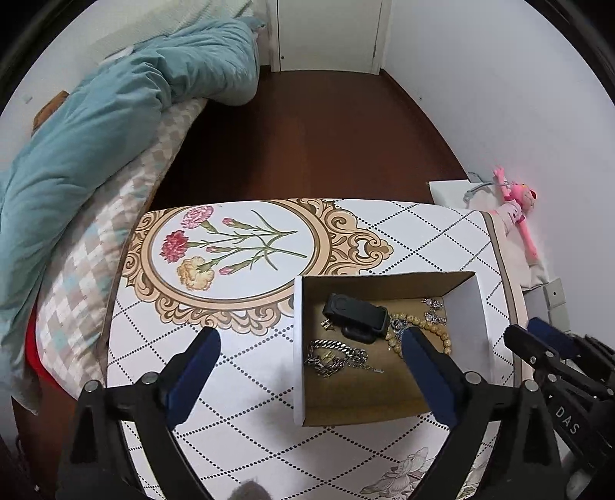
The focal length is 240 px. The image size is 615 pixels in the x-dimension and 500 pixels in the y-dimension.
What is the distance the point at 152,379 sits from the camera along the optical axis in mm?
63

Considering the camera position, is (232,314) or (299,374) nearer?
(299,374)

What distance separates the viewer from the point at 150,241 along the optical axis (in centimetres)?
28.0

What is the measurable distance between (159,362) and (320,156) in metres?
0.987

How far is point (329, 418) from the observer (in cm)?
15.7

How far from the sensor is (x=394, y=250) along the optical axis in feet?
0.921

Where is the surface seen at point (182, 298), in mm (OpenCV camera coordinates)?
(-150, 44, 248)

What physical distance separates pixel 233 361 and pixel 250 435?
0.271ft

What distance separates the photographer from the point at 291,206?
0.305 meters

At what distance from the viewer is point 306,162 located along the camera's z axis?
95.7cm

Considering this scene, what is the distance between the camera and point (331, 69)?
1.501 m

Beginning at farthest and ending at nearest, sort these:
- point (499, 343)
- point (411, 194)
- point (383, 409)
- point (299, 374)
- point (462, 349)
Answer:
1. point (411, 194)
2. point (499, 343)
3. point (462, 349)
4. point (383, 409)
5. point (299, 374)

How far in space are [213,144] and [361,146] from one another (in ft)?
2.404

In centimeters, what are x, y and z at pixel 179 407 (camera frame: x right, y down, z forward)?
(-4.5, 5.0, 6.1)

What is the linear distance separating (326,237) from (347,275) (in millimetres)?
106

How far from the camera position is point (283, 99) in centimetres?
123.8

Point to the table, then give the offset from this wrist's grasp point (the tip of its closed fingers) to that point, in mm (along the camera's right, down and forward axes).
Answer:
(238,415), offset (-72, 122, 65)

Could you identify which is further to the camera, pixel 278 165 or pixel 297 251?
pixel 278 165
